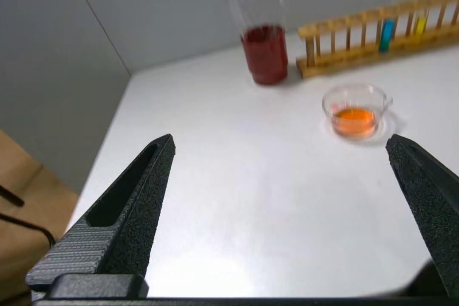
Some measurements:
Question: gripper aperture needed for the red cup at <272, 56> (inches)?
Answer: 2.9in.

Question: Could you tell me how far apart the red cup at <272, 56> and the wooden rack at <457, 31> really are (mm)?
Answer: 345mm.

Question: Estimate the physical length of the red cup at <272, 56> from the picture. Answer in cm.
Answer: 11.0cm.

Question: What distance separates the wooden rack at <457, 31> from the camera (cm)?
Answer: 49.7cm.

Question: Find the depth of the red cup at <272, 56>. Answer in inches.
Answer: 19.0in.

